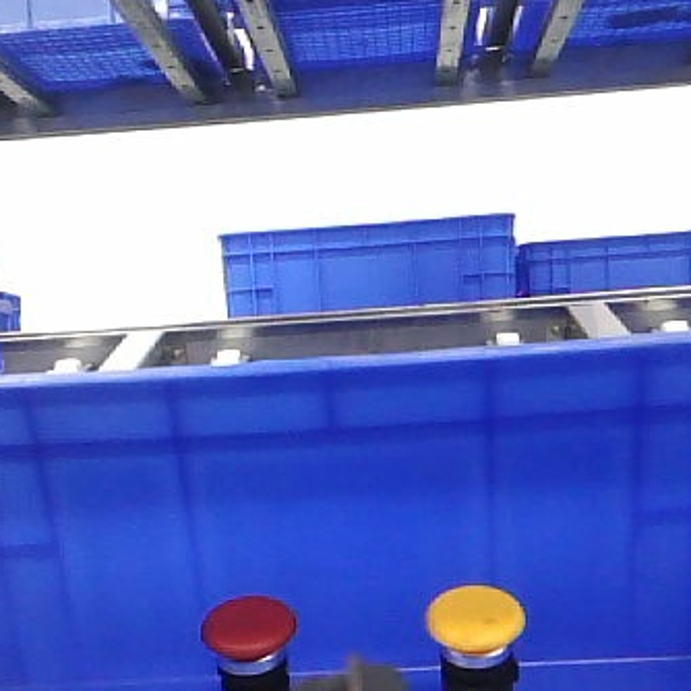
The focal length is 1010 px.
the yellow button at 470,617 real width: 4 centimetres
the red button at 245,627 est. width: 4 centimetres
the yellow button at 470,617 depth value: 39 centimetres
